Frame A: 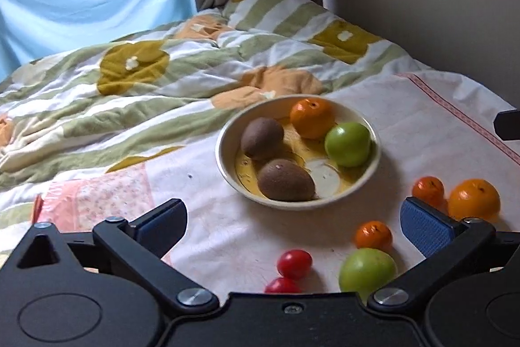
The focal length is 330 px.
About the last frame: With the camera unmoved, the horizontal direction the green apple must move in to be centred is left.
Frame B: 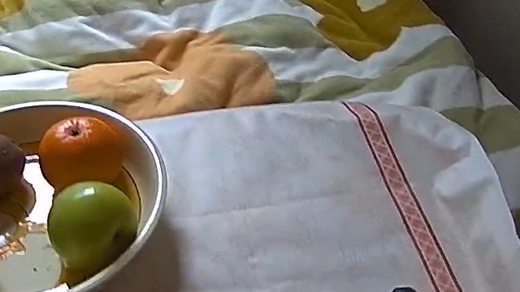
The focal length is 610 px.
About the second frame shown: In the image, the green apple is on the left.
